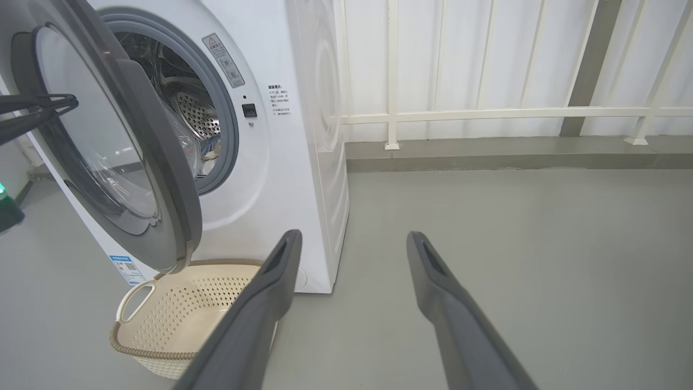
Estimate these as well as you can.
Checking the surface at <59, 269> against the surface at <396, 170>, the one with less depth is the surface at <59, 269>.
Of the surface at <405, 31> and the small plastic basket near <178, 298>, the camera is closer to the small plastic basket near <178, 298>.
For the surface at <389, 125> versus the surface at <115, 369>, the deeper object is the surface at <389, 125>.
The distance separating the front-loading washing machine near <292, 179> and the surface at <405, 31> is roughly 0.966m.
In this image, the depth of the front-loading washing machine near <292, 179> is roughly 0.477m.
